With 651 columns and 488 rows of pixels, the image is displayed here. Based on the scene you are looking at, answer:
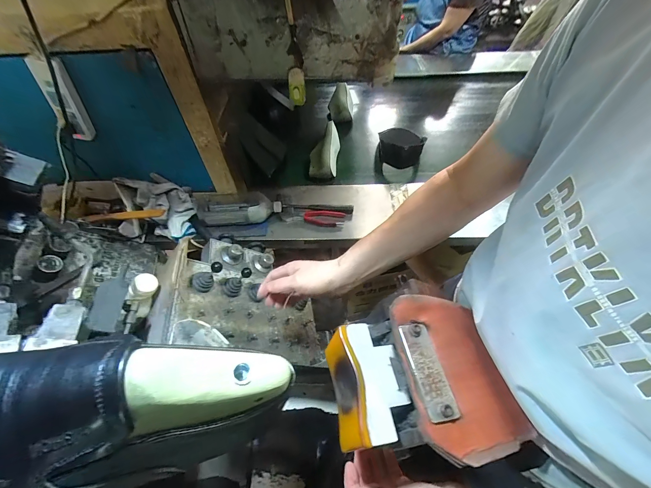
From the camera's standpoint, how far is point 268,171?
3.564 feet

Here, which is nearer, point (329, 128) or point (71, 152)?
point (71, 152)

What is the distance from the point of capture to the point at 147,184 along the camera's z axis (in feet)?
2.630

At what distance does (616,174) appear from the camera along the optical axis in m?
0.185

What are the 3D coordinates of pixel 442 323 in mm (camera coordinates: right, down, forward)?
(122, 83, 305)

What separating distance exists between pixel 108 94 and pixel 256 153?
0.461 meters

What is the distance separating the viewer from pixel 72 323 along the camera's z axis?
268mm

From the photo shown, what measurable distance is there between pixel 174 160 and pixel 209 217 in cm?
17.4

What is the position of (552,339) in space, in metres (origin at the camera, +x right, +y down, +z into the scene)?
(0.173, 0.073, 0.221)

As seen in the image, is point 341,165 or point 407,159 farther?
point 341,165

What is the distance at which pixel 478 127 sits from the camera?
121.6 centimetres

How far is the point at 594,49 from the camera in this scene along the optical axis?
21.6cm

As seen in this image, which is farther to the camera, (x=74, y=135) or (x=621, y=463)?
(x=74, y=135)

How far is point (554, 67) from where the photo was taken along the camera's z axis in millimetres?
249

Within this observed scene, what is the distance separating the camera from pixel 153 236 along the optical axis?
84.9cm

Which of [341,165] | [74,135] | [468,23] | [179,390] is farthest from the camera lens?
[468,23]

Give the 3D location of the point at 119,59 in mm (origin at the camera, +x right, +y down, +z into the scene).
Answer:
(-403, -362, 568)

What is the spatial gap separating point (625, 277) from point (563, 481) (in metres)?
0.269

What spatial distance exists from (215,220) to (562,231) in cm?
80.4

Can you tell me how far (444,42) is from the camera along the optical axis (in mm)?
1677

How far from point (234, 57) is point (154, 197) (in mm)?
440

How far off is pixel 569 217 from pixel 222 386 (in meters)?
0.274

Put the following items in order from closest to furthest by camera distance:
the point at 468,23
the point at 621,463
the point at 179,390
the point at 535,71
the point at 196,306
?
1. the point at 179,390
2. the point at 621,463
3. the point at 535,71
4. the point at 196,306
5. the point at 468,23
